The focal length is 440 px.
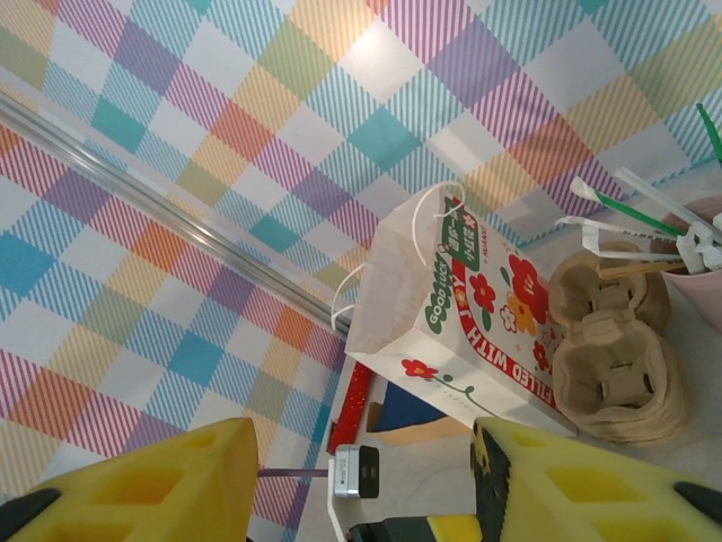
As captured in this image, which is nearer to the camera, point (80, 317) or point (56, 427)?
point (56, 427)

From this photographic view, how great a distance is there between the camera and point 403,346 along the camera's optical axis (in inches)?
17.08

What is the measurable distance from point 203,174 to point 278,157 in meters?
0.177

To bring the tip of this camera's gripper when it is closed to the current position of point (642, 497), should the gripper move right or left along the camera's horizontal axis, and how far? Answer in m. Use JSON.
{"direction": "right", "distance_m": 0.038}

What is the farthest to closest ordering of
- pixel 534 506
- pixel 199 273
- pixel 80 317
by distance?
1. pixel 199 273
2. pixel 80 317
3. pixel 534 506

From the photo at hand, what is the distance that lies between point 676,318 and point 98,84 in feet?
3.032

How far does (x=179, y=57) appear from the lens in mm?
677

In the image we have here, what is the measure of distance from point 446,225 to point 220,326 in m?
0.620

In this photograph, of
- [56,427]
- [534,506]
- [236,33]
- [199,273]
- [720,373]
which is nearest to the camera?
[534,506]

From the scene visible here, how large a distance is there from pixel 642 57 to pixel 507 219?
30.1 cm

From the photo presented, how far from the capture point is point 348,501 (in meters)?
0.361

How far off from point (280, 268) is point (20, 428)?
1.816 feet

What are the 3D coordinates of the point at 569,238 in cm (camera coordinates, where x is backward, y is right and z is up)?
(-70.0, 33.8, 5.3)

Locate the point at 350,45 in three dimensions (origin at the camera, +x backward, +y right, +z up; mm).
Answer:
(-599, -7, 308)

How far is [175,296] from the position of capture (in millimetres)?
903

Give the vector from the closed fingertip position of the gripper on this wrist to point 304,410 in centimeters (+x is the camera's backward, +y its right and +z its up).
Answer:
(-90.4, -11.8, -27.5)

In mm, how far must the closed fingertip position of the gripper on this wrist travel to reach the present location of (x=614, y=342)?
445

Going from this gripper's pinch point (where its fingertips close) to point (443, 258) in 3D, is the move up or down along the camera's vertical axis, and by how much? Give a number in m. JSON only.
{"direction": "up", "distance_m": 0.050}

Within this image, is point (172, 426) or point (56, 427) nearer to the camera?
point (56, 427)

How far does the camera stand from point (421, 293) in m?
0.583

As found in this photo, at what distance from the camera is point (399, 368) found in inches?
18.80

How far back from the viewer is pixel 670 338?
49.1cm

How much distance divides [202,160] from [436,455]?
2.150ft

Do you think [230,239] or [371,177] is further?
[230,239]

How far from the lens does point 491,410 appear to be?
0.498 meters

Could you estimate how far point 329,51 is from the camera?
612 millimetres

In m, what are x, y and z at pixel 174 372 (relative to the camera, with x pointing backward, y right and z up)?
(-0.848, -0.348, -0.191)
